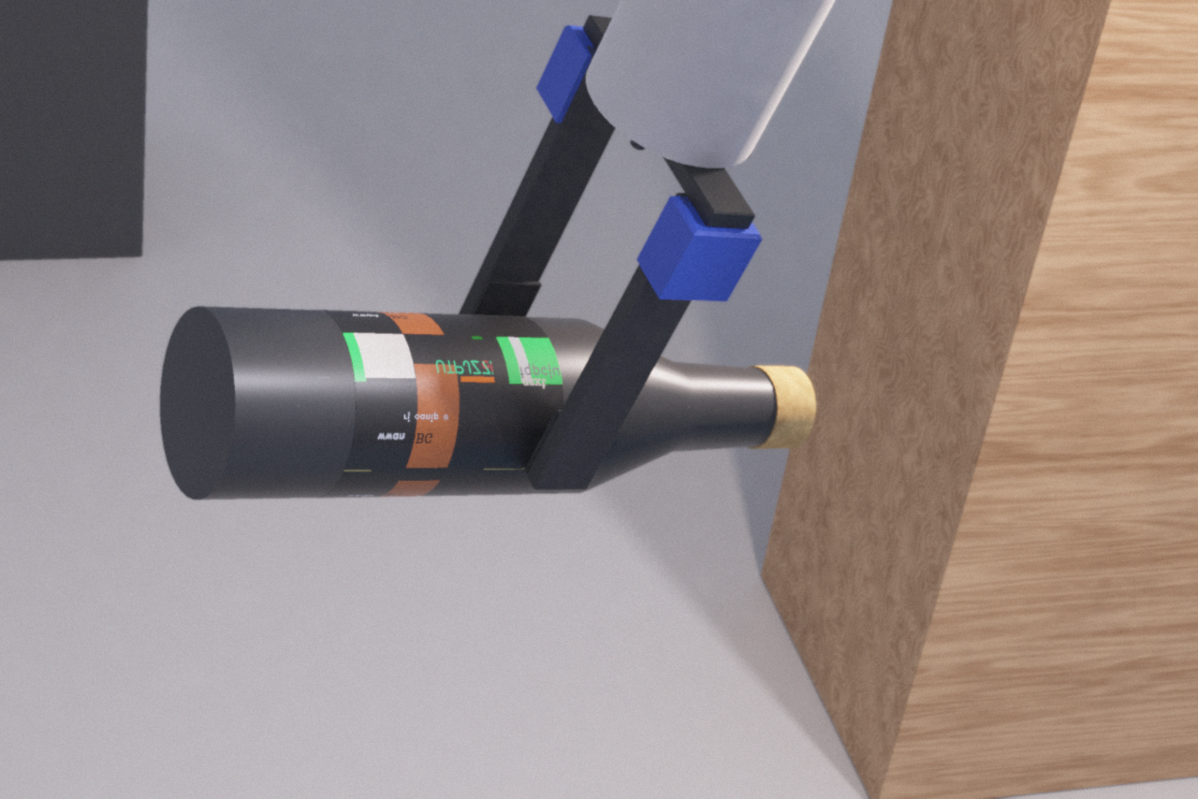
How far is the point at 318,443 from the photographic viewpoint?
0.68 metres

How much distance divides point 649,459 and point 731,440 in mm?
37

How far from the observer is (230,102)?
2747 millimetres

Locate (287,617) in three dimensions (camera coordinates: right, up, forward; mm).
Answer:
(-278, -194, 1988)

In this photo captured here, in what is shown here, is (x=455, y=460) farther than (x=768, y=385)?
No

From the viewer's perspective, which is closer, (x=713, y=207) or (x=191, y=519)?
(x=713, y=207)

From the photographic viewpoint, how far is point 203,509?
2.10 meters

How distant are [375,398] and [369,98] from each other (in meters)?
2.16

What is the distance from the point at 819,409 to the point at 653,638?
263 millimetres

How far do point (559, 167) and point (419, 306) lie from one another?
171.8 cm

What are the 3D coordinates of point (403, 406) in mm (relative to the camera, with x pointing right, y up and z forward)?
(-61, -2, 694)

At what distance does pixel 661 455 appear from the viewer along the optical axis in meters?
0.77

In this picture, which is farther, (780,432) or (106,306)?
(106,306)

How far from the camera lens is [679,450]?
0.78 metres

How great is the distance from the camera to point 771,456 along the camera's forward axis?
2290mm

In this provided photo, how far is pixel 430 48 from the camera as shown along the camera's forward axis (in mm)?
2941

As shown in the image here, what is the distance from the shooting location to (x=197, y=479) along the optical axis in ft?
2.25
